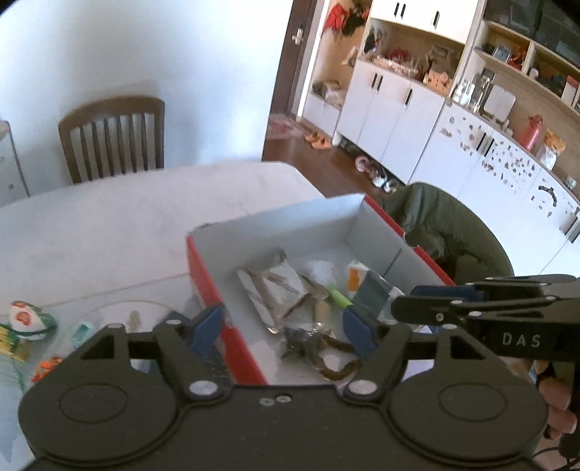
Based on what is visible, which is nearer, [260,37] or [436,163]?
[260,37]

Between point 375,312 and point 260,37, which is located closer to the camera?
point 375,312

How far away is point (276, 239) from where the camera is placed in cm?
37.2

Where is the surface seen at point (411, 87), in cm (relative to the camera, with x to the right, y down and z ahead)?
(95.5, -121.6, 162.9)

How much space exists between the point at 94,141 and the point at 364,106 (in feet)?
6.88

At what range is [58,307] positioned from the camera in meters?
0.28

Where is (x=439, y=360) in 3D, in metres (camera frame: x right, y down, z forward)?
(0.046, 0.033, 0.066)

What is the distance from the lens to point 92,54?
640mm

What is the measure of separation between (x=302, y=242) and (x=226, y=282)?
0.13 m

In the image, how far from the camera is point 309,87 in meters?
2.64

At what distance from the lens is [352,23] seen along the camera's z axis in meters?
2.07

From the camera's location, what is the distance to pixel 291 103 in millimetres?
2866

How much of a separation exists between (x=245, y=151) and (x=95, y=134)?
77.9 centimetres

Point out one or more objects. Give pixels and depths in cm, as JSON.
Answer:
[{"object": "dark toy", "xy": [308, 344], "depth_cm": 30.3}, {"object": "table", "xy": [109, 225], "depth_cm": 39.7}, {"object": "red box", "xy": [203, 268], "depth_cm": 25.2}, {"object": "green tube", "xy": [339, 299], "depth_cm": 36.4}]

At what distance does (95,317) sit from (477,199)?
1.97 m

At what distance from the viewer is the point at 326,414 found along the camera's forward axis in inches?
2.05

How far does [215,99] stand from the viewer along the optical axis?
42.35 inches
